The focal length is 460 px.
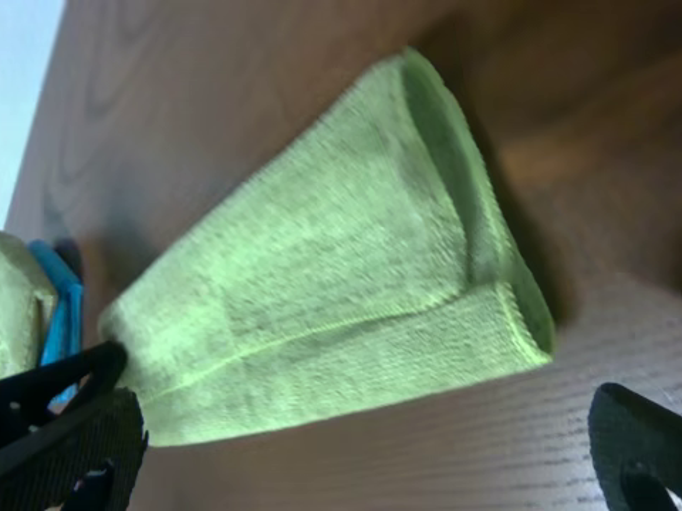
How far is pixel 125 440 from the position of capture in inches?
3.56

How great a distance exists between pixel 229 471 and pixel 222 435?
0.164 ft

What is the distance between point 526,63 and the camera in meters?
0.129

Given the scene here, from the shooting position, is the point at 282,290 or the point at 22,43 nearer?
the point at 282,290

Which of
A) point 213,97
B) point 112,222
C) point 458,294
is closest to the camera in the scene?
point 458,294

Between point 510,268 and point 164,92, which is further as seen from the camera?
point 164,92

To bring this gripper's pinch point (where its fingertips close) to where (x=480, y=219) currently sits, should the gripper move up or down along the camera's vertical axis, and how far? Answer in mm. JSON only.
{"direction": "up", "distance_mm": 45}

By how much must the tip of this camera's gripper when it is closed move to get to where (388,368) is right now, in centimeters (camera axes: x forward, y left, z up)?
(6.0, -1.3, -0.4)

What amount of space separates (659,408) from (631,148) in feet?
0.221

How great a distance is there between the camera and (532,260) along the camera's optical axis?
13.6 centimetres

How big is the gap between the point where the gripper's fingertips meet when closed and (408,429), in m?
0.094

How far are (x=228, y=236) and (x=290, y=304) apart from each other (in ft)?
0.137

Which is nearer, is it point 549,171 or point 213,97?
point 549,171

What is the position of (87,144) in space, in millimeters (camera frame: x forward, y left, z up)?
(401, 217, 96)

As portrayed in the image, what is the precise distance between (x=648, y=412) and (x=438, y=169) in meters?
0.078

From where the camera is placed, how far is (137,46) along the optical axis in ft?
1.007

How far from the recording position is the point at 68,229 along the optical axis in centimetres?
47.1

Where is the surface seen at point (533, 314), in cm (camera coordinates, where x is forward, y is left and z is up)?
(12.6, -5.4, -1.6)

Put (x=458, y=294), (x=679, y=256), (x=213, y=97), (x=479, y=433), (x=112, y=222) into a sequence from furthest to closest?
(x=112, y=222)
(x=213, y=97)
(x=479, y=433)
(x=458, y=294)
(x=679, y=256)

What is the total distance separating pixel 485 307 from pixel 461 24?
88 mm

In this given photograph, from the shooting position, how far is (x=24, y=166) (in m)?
0.579

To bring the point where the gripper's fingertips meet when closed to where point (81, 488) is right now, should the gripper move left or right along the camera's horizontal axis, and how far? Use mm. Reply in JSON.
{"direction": "left", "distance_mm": 48}

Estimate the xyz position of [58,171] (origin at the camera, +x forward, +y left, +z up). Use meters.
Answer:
(0.470, 0.283, 0.085)

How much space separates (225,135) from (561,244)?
0.178 m

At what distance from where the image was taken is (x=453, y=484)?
0.167 metres

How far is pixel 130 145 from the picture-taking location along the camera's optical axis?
0.336m

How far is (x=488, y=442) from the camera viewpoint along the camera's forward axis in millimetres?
154
